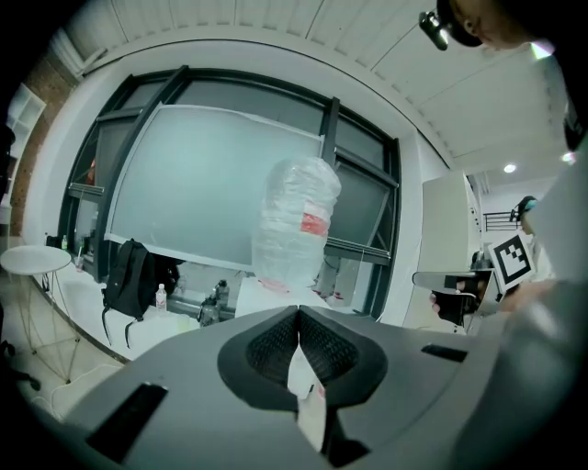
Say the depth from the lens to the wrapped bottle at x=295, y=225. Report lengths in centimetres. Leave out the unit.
39.7
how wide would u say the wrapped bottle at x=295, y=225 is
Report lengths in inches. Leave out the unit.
9.1
